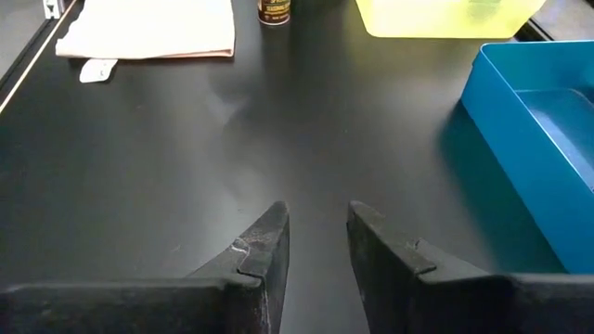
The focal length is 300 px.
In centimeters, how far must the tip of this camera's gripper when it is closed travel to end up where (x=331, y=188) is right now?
18.8

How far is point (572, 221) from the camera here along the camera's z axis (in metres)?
0.242

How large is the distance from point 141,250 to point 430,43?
466mm

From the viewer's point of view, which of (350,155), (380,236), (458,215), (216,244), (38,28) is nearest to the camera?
(380,236)

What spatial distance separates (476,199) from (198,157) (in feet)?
0.920

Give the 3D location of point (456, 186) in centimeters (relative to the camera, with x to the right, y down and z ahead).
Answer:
(16.0, 2.1, 30.2)

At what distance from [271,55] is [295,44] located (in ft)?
0.143

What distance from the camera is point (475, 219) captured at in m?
0.282

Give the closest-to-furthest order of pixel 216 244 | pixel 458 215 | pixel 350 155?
pixel 216 244 < pixel 458 215 < pixel 350 155

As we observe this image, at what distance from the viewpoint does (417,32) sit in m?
0.454

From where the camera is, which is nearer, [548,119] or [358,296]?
[358,296]

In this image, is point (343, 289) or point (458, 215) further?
point (458, 215)

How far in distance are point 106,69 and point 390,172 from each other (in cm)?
37.0

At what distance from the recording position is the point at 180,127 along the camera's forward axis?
0.335m

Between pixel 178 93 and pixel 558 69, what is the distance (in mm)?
467

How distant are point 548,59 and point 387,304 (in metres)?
0.431

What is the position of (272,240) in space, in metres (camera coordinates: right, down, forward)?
(-0.006, 0.018, 0.075)

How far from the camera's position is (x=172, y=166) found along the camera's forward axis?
304mm

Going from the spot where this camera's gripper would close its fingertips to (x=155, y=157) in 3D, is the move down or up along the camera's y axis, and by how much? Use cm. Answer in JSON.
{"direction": "up", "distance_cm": 2.8}

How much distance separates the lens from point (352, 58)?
1.391 ft

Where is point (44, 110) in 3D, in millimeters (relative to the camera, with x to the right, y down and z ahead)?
(-288, -63, 343)

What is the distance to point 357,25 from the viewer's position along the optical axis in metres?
0.477

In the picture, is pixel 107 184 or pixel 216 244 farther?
pixel 107 184

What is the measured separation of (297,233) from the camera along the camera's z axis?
267mm

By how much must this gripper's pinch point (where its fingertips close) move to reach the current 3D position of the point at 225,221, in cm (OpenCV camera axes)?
(-7.3, 3.1, 16.2)

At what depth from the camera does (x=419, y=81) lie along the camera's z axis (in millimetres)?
401

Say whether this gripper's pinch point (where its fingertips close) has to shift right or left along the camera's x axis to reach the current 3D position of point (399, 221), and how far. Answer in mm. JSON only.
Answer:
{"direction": "right", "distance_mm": 84}
